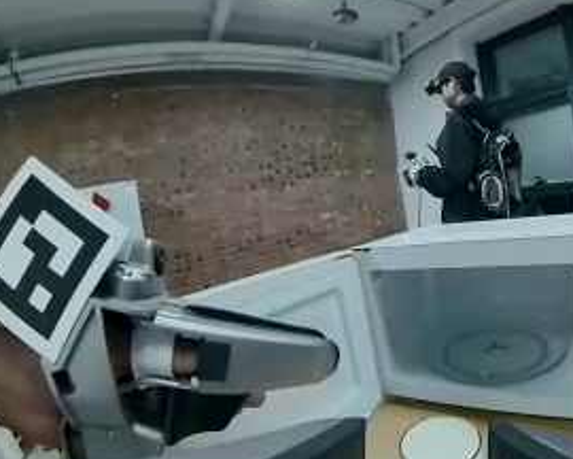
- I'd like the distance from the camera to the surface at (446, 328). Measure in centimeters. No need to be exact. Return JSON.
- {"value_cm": 57}
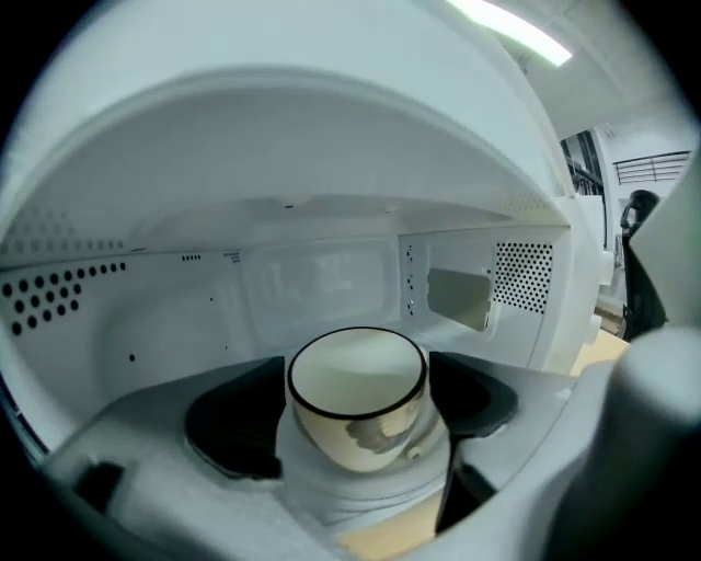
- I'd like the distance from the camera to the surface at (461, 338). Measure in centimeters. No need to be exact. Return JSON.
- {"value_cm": 20}
